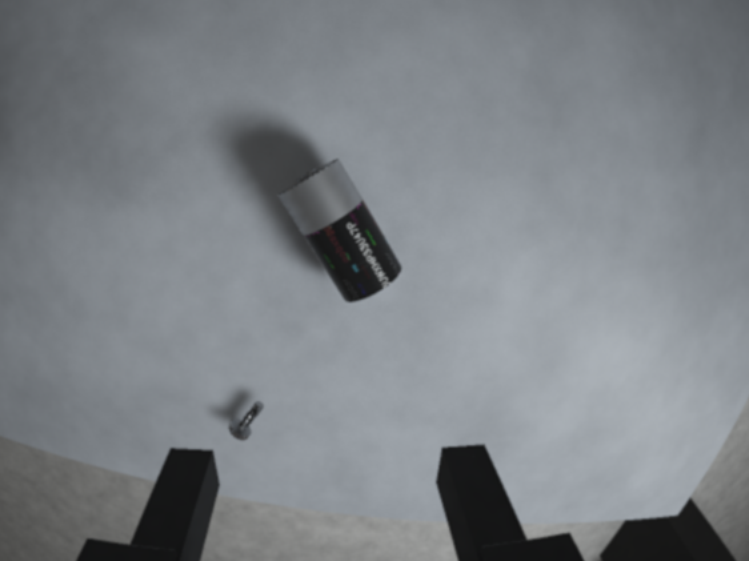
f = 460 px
Measured only along the gripper's pointing direction, how far away from the fingertips is the battery at (x=341, y=231)?
A. 0.09 metres B. 0.05 metres
A.
How far must the end effector move forward until its tips are level with the spot at (x=25, y=435)?
A. 0.03 metres B. 0.08 metres C. 0.13 metres D. 0.05 metres
C.
How far across, left or right, is the bolt at (x=244, y=424) from the jaws?
A. left: 0.05 metres B. right: 0.05 metres
A.
